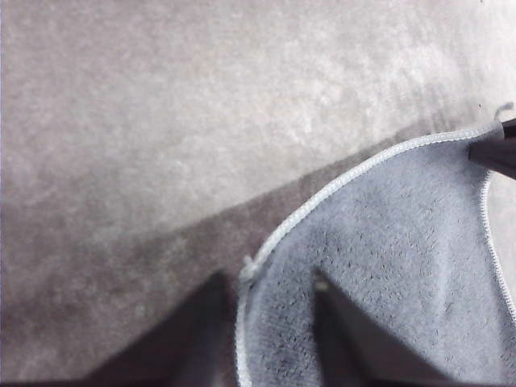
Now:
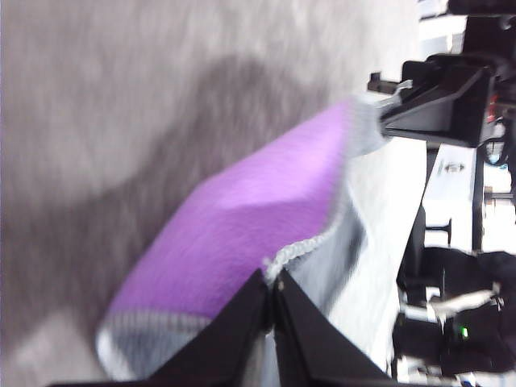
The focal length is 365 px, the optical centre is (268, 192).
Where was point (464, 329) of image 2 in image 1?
out of view
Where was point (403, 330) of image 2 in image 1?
out of view
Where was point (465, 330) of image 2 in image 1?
out of view
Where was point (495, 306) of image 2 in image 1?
out of view
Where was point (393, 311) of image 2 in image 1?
out of view
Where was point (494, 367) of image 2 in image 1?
out of view
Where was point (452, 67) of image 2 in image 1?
out of view
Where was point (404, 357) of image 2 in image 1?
out of view
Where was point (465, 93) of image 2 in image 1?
out of view
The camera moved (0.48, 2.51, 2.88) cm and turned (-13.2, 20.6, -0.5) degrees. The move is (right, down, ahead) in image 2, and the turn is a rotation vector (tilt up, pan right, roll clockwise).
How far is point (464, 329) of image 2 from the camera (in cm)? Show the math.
Same point in image 1: out of view, so can't triangulate
Depth ~ 48.6 cm
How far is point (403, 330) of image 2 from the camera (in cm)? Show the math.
Same point in image 1: out of view, so can't triangulate
Depth ~ 53.2 cm
